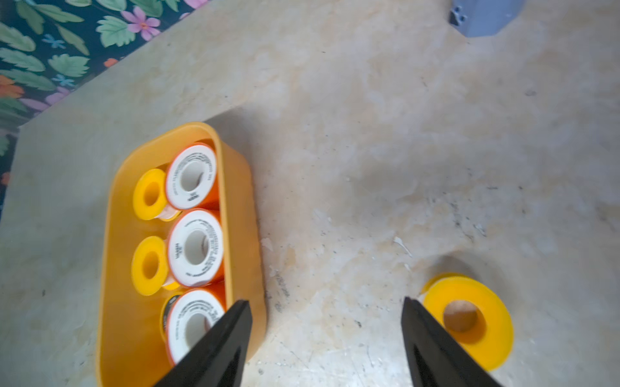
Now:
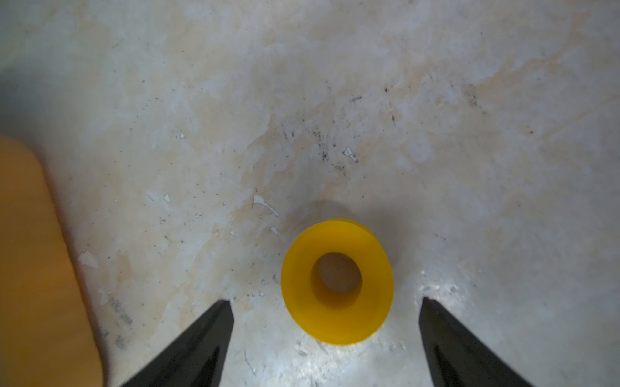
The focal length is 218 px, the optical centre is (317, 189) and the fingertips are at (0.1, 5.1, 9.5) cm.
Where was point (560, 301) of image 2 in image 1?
out of view
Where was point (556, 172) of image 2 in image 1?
out of view
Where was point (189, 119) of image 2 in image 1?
[355, 169]
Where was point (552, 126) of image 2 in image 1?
out of view
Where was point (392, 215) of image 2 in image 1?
[510, 287]
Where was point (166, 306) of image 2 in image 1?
[315, 293]
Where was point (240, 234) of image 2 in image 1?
[379, 261]
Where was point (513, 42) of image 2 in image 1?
out of view
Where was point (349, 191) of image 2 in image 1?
[475, 256]
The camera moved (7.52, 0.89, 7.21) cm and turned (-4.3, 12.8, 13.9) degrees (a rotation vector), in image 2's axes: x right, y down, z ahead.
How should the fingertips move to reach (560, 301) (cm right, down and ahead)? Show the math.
In image 1: out of view, so can't triangulate
Depth: about 11.6 cm
Right of the camera: about 13.0 cm
Down from the camera: about 5.6 cm
Offset = (right, down, depth) - fingertips = (13.0, 5.6, 11.6) - (0.1, 5.1, 9.5) = (12.9, 0.5, 2.1) cm
Between the fingers? no
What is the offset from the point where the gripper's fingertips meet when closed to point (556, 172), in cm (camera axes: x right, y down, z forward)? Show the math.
In image 1: out of view, so can't triangulate
Depth: about 12.1 cm
Right of the camera = (x - centre x) * depth / focal length = (556 - 317) * 12.1 / 218 = 13.3 cm
Down from the camera = (y - centre y) * depth / focal length = (172 - 189) * 12.1 / 218 = -0.9 cm
Offset = (right, down, depth) - fingertips = (13.3, -0.9, 12.1) - (0.1, 5.1, 9.5) = (13.2, -6.0, 2.6) cm
Between the fingers? no
